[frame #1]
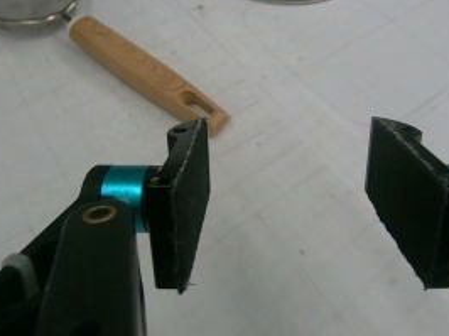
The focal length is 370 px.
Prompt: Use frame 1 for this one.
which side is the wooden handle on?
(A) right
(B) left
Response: B

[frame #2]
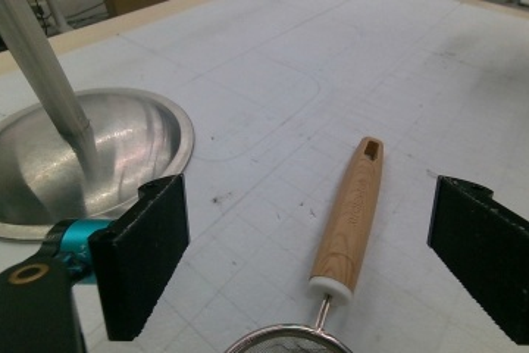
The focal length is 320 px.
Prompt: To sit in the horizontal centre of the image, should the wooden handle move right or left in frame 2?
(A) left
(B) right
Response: A

